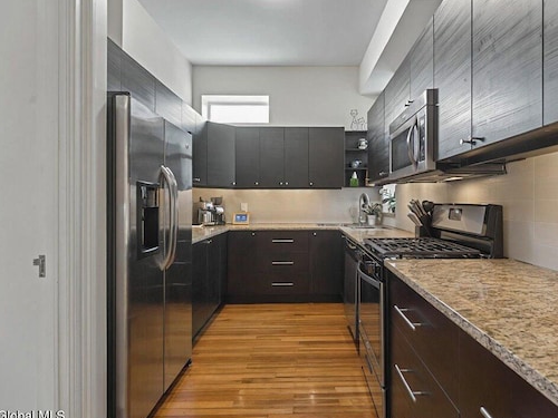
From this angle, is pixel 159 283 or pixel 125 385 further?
pixel 159 283

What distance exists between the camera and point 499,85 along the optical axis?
49.5 inches

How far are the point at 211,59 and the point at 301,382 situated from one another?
381 centimetres

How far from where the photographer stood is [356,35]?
395 cm

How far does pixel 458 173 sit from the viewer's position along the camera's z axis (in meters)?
2.01

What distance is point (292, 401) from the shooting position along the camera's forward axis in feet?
7.51

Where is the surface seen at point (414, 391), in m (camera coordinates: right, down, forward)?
(0.51, 0.69, 1.43)

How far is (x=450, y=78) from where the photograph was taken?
1.75 m

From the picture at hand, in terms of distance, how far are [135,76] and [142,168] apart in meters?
0.96

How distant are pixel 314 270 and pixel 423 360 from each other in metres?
3.16

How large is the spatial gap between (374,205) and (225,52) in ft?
8.40

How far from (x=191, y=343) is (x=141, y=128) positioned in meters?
1.63

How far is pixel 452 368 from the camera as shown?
1055 millimetres

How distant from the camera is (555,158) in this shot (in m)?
1.44

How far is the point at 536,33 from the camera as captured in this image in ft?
3.38

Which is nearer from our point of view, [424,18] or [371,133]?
[424,18]

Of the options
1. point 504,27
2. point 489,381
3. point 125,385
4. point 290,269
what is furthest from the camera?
point 290,269

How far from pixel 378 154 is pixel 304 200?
5.47 feet

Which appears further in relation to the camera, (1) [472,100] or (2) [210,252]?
(2) [210,252]

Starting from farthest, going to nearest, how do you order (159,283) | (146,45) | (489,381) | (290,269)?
(290,269)
(146,45)
(159,283)
(489,381)

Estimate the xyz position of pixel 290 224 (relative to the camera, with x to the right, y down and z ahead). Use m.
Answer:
(0.16, 0.20, 4.90)

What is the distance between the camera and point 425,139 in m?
2.00

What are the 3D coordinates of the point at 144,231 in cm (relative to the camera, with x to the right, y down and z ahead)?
(-71, 12, 212)
